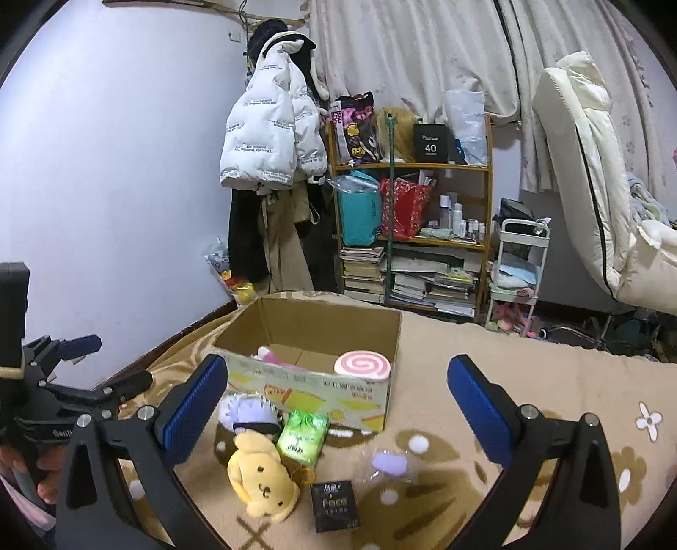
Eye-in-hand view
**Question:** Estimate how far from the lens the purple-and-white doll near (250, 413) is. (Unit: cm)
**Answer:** 28 cm

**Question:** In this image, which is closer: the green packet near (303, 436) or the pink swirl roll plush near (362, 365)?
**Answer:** the green packet

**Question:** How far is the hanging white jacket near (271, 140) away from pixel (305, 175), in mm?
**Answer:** 260 mm

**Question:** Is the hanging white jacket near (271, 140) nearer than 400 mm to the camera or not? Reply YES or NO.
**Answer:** NO

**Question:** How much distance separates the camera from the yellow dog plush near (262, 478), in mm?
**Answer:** 203 mm

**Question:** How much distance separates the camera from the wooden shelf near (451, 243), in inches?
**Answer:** 40 in

